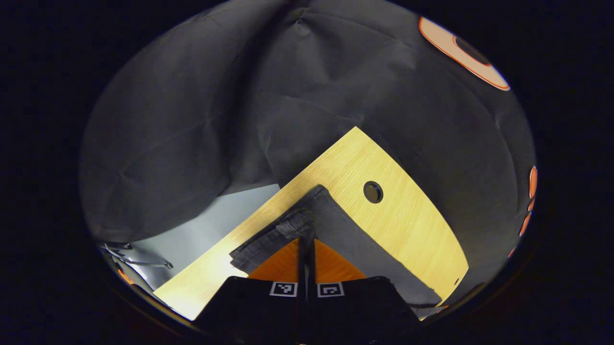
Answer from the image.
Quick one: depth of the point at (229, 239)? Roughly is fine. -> 19 cm
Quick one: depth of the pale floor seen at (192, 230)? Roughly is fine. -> 78 cm
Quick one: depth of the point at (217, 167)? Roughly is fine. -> 57 cm
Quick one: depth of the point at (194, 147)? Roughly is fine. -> 39 cm
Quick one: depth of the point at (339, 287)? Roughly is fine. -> 6 cm
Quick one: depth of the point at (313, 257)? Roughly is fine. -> 11 cm
